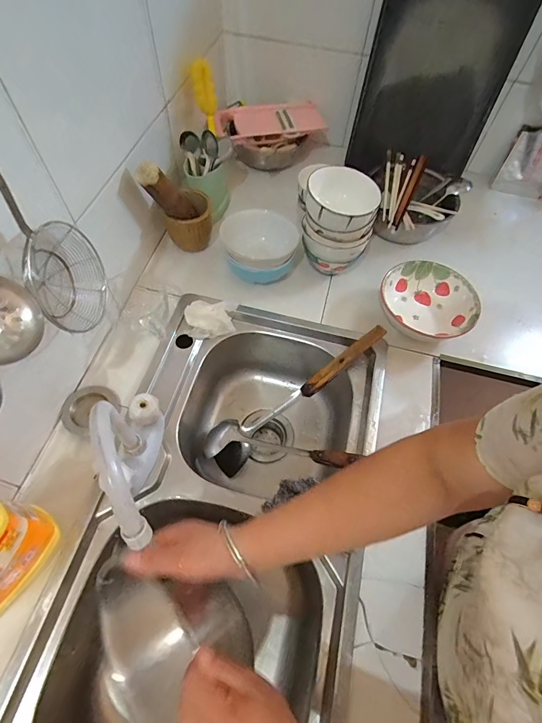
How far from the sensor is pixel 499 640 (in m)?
0.242

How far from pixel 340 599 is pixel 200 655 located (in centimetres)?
22.4

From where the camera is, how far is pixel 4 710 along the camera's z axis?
43.2cm

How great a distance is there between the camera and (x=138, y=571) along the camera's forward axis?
14.00 inches

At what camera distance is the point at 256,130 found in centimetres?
88.5

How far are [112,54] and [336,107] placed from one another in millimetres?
565

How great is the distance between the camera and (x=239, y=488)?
707mm

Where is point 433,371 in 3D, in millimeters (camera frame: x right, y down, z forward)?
(295, 17, 674)

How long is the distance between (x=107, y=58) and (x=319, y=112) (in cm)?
56.2

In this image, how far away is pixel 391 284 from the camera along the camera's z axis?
708 millimetres

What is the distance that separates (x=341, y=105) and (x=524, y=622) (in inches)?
42.40

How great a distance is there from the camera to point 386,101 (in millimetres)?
825

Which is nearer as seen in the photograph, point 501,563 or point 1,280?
point 501,563

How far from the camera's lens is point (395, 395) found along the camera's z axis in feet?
2.063

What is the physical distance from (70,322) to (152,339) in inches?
5.97

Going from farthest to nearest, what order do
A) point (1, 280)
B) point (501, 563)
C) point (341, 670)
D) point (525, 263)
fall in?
point (525, 263) > point (341, 670) > point (1, 280) > point (501, 563)

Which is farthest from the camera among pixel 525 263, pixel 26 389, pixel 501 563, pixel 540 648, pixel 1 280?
pixel 525 263

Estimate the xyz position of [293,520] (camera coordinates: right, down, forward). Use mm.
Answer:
(23, 158, 372)

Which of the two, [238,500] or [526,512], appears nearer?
[526,512]

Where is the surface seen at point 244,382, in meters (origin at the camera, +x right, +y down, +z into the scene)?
(-0.056, 0.046, 0.801)

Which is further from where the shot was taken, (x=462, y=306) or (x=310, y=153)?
(x=310, y=153)

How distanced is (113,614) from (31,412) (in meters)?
0.306

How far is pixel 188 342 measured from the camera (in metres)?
0.677
